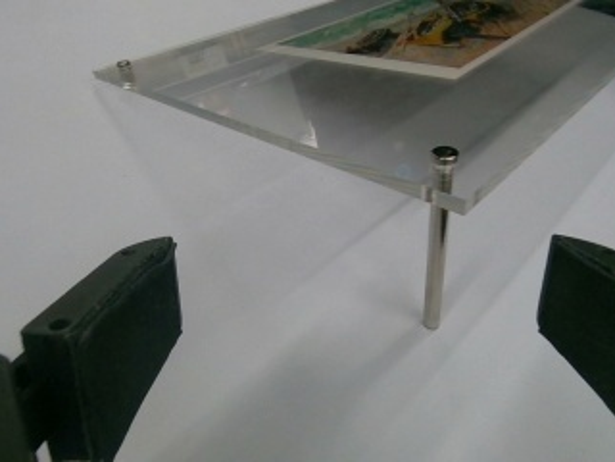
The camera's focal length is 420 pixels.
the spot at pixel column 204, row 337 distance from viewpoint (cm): 15
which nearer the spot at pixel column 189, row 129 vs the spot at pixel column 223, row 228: spot at pixel column 223, row 228
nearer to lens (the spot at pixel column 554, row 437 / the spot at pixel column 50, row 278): spot at pixel column 554, row 437
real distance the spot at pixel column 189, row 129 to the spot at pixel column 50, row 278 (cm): 11
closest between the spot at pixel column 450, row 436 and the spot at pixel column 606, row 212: spot at pixel column 450, row 436
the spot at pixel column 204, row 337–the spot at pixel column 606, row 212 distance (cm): 20
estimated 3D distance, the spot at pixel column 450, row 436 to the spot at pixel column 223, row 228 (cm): 12
